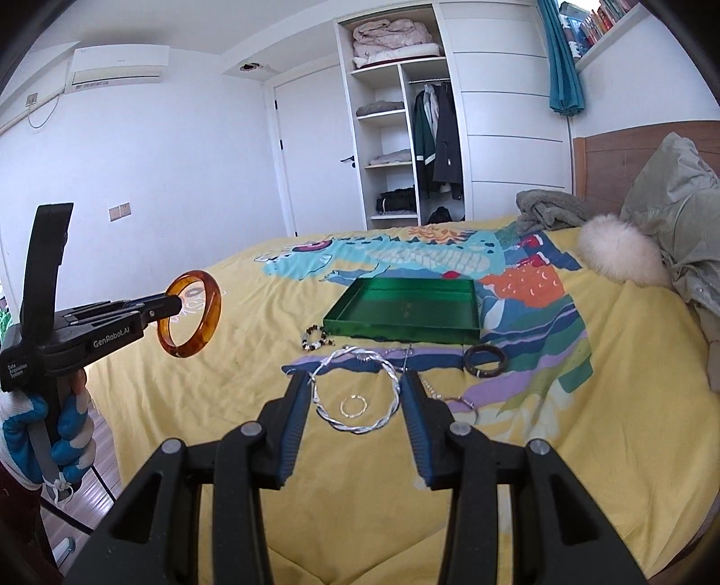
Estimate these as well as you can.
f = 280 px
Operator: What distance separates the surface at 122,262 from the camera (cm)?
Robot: 132.6
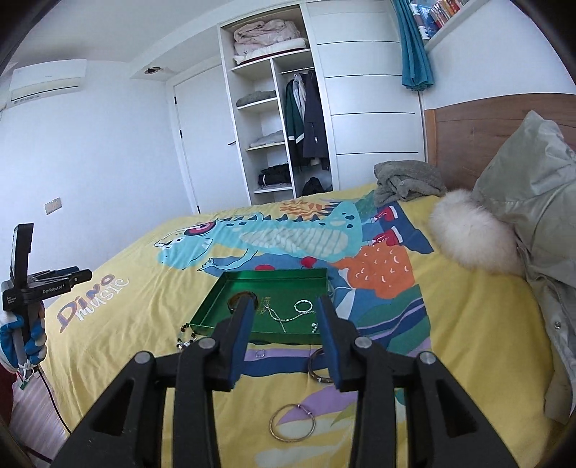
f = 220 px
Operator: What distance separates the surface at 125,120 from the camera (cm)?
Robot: 159.5
